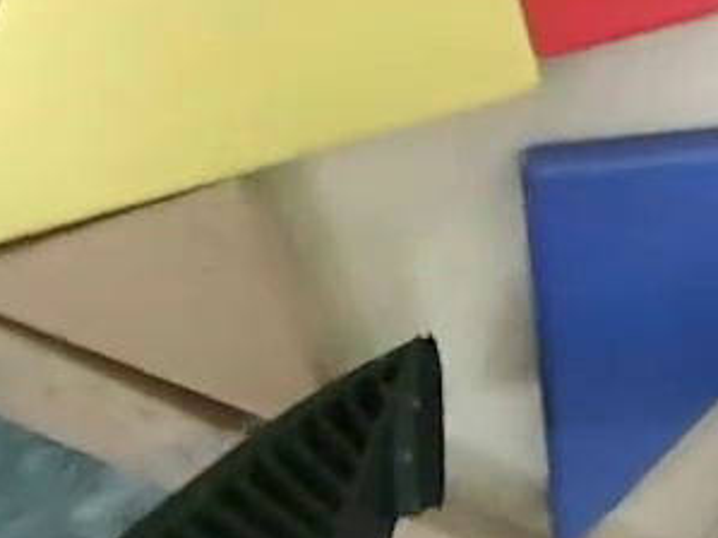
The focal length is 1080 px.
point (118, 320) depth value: 119 mm
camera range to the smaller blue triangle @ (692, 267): 115 mm
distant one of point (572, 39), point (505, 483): point (505, 483)
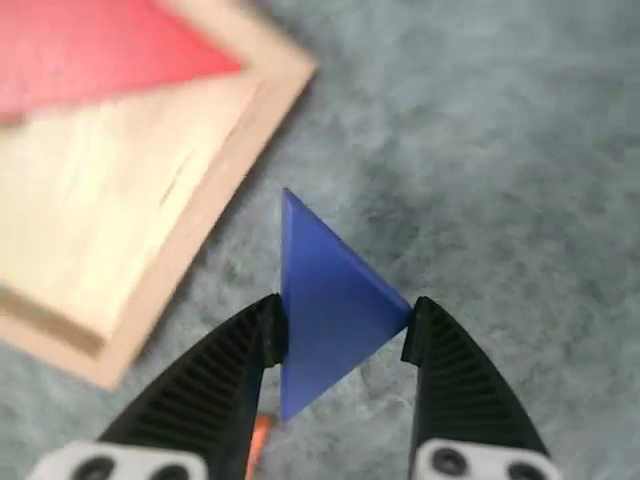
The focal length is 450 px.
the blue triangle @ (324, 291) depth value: 118 mm
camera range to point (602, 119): 136 mm
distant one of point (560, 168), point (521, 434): point (560, 168)
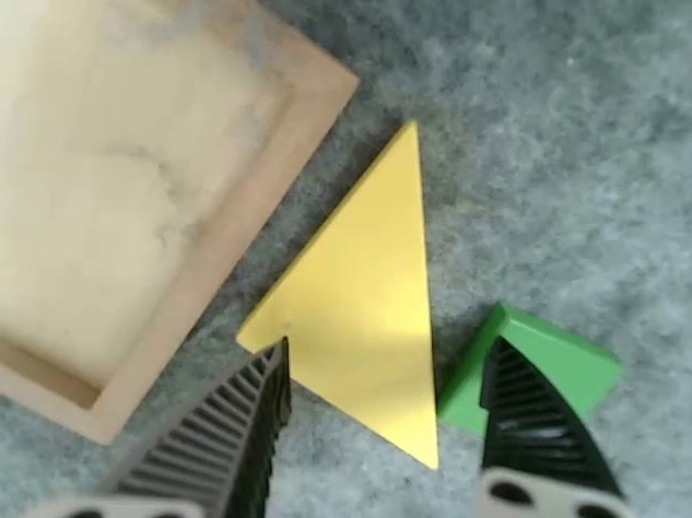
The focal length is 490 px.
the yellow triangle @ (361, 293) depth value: 126 mm
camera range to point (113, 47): 104 mm
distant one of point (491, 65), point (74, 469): point (74, 469)
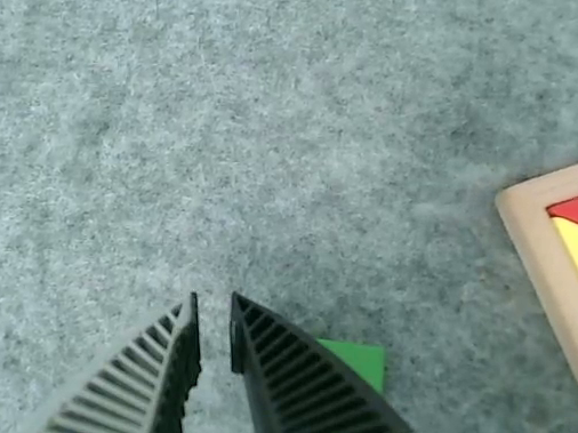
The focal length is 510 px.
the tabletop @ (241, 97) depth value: 191 mm
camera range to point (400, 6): 200 mm
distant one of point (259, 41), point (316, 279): point (259, 41)
